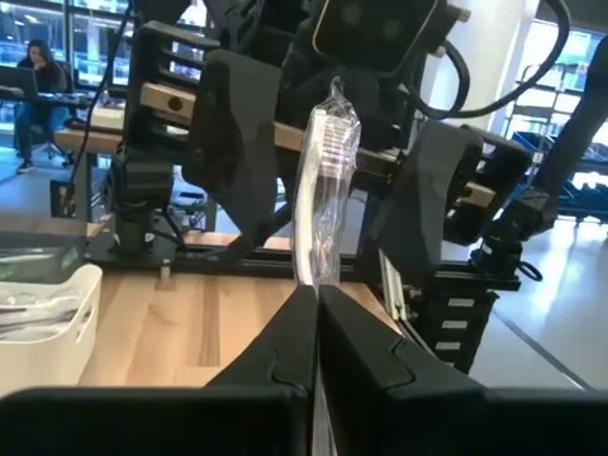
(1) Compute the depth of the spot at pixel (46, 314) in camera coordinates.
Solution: 0.34 meters.
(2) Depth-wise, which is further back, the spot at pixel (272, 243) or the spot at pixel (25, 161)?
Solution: The spot at pixel (25, 161).
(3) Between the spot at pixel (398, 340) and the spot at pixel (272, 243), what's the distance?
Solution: 0.66 meters.
